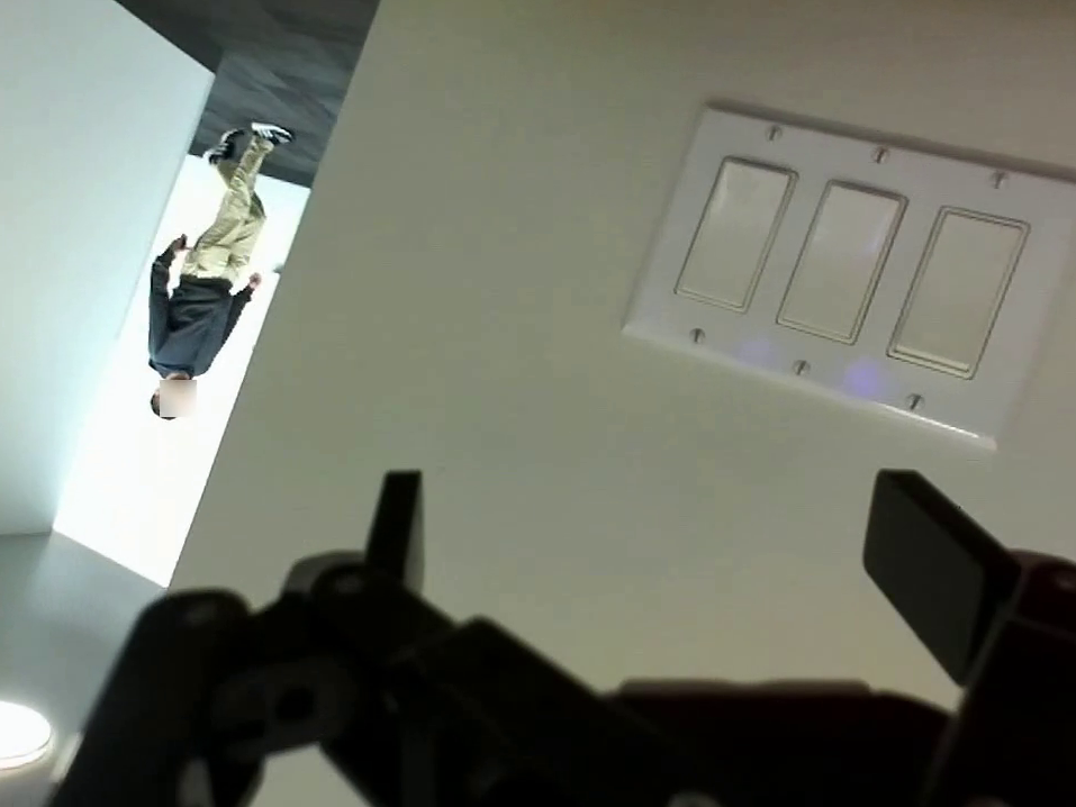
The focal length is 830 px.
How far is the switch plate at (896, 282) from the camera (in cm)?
33.9
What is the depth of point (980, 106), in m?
0.349
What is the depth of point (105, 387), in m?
4.052
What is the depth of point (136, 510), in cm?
381.2
